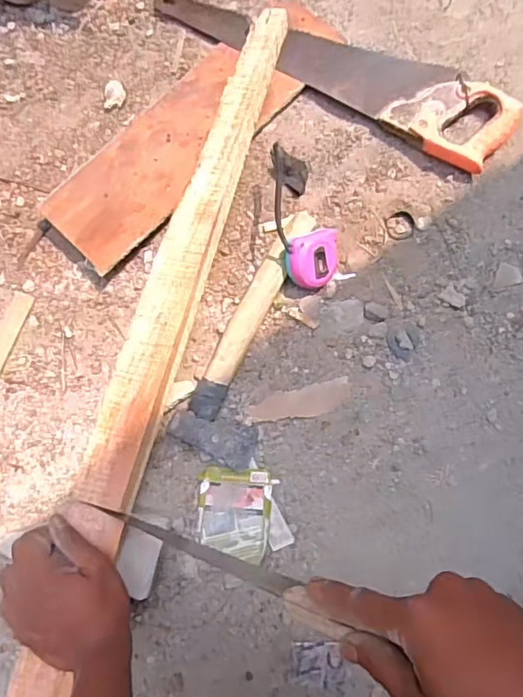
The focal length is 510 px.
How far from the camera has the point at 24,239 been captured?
0.674 meters

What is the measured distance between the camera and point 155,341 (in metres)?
0.546

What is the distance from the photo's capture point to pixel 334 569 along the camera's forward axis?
0.578 metres

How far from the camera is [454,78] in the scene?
2.283 feet

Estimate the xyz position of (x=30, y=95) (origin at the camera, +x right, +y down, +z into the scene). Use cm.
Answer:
(-31.6, -34.7, 71.4)

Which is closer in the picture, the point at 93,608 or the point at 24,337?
the point at 93,608

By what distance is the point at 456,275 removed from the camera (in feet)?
2.150

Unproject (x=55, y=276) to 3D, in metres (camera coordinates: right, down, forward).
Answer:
(-0.264, -0.092, 0.663)

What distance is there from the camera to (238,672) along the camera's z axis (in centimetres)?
55.8

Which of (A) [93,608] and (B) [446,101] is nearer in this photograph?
(A) [93,608]

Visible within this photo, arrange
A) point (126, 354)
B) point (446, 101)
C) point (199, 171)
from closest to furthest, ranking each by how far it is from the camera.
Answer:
1. point (126, 354)
2. point (199, 171)
3. point (446, 101)

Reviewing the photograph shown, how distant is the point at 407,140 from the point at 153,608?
655 millimetres

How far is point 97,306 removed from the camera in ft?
2.145

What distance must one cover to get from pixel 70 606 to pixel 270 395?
304 millimetres

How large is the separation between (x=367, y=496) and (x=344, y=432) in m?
0.079

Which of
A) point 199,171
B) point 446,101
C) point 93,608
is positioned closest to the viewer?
point 93,608

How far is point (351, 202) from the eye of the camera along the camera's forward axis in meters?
0.680

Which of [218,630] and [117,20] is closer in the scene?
[218,630]

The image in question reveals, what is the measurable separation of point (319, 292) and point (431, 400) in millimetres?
193

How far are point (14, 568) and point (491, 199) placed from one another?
0.695m

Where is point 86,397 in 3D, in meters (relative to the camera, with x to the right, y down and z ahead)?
(-0.215, 0.061, 0.630)

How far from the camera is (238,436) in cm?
60.5

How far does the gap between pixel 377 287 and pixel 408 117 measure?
8.84 inches
